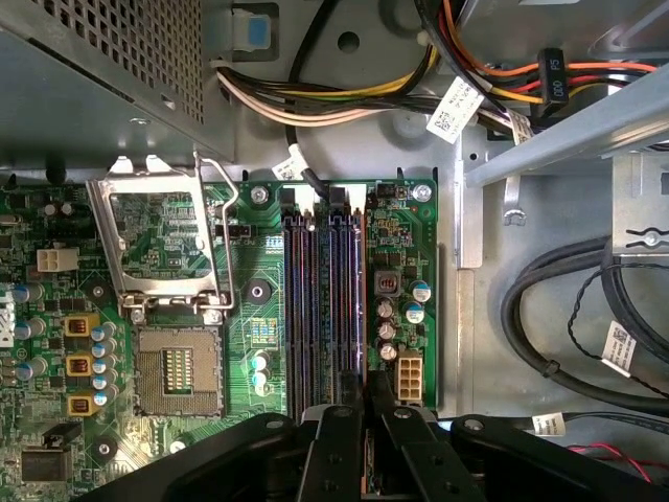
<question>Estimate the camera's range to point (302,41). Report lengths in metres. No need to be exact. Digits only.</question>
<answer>0.19</answer>
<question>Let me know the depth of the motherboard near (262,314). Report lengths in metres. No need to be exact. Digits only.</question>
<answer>0.19</answer>
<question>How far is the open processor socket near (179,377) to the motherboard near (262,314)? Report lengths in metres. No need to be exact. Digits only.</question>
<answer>0.05</answer>
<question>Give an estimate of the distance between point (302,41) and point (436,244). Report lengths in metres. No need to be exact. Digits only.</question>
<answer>0.11</answer>
